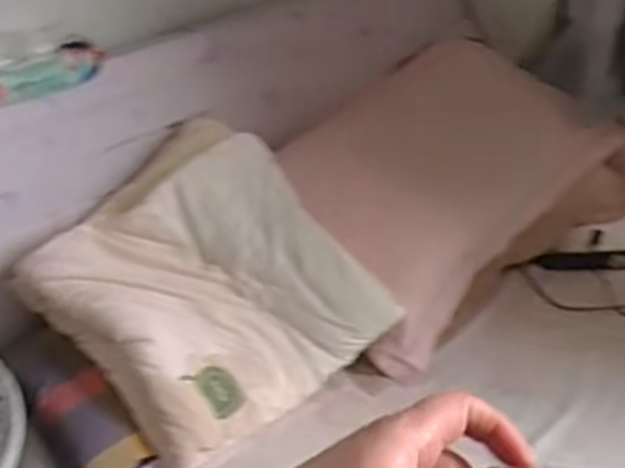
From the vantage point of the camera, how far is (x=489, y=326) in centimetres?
143.1

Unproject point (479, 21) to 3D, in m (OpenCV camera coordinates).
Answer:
(0.362, -0.462, 1.841)

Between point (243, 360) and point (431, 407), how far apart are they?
0.947m

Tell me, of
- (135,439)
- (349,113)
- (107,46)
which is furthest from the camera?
(349,113)

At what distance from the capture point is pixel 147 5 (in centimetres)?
143.2

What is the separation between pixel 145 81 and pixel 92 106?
0.355 ft

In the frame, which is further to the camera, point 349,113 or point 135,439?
point 349,113

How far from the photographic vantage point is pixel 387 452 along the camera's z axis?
319mm

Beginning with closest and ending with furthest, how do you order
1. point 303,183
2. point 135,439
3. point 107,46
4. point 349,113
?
point 135,439 < point 107,46 < point 303,183 < point 349,113

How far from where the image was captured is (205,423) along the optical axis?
47.63 inches

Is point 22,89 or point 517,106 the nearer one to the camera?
point 22,89

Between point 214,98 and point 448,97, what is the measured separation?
0.506m

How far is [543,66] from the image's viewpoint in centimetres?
166.7

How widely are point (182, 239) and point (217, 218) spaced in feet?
0.212

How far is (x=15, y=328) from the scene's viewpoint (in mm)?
1334

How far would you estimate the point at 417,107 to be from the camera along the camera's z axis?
68.30 inches

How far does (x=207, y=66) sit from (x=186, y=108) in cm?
8.6

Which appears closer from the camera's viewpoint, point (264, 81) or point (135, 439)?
point (135, 439)

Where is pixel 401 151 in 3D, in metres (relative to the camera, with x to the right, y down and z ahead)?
(0.176, -0.163, 1.675)

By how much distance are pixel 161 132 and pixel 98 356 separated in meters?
0.404

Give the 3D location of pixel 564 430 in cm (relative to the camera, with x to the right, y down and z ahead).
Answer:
(37.0, 29.0, 125.0)

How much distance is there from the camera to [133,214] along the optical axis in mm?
1336

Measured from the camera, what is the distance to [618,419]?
1.279 metres
